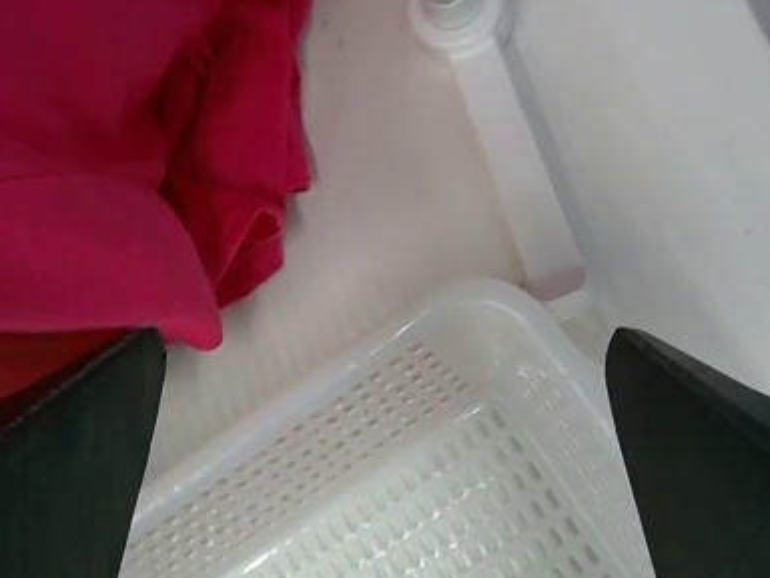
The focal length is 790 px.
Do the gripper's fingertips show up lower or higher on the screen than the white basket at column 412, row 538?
higher
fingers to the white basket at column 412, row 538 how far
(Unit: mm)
290 millimetres
